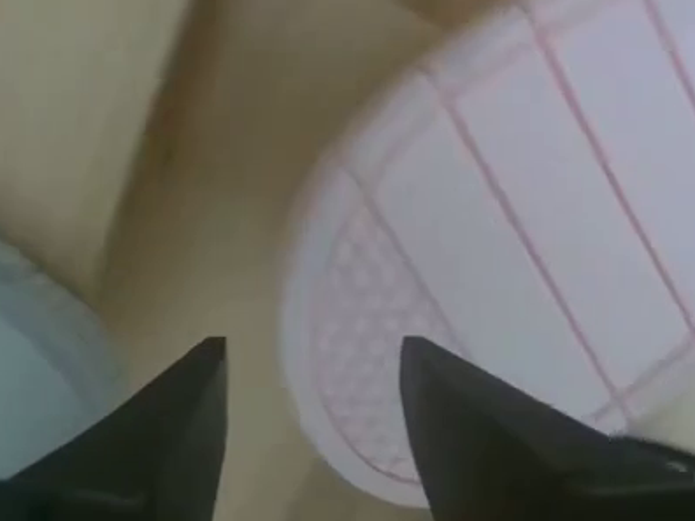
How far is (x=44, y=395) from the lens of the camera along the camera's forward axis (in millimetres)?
119

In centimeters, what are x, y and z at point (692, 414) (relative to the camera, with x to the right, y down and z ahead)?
(13.3, 6.0, 24.3)

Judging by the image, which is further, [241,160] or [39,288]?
[241,160]

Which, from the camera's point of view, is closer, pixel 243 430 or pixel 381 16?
pixel 381 16

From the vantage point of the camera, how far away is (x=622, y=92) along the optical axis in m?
0.13

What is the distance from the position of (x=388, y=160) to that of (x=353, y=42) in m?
0.07

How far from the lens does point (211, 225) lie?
0.19 metres

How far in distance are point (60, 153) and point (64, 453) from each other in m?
0.09

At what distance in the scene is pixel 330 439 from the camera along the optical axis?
0.453ft

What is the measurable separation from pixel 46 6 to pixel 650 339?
6.21 inches

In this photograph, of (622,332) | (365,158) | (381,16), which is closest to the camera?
(365,158)

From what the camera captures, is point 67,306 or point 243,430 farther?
point 243,430

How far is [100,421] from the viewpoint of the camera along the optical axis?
66 millimetres

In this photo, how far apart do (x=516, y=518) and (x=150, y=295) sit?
0.15 metres

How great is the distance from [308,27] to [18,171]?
0.308ft

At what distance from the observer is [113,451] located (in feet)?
0.20

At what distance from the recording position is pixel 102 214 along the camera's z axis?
0.452 ft

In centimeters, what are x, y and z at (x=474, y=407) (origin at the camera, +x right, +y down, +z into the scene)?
(1.7, 2.0, 8.0)

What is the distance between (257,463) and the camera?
221mm

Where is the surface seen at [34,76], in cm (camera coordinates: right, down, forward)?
(-7.3, -4.3, 12.4)

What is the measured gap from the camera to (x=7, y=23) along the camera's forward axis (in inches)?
4.69

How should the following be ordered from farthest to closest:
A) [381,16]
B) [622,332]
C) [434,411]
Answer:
[381,16] → [622,332] → [434,411]

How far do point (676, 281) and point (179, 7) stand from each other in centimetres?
13.0
